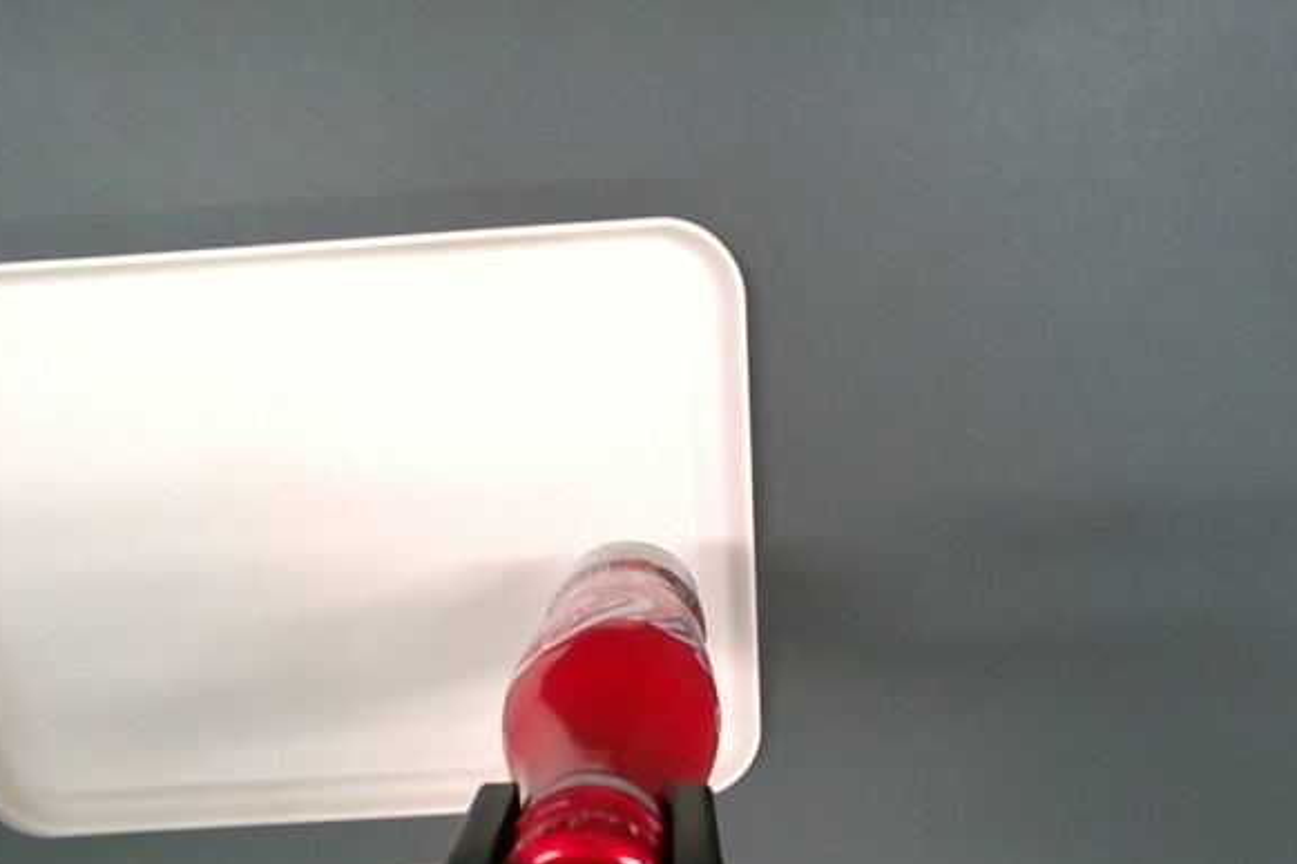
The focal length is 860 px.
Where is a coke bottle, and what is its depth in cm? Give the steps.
Position in the image: (610, 708)
Edges: (509, 766), (707, 771)
Span in pixels = √((707 - 509)² + (771 - 766)²) = 198 px
Actual span ≈ 4.0 cm
Distance = focal length × actual span / span in pixels = 860 × 4.0 / 198 = 17.4 cm
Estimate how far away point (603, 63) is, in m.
0.355
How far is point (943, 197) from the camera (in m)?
0.369
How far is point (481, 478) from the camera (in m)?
0.397
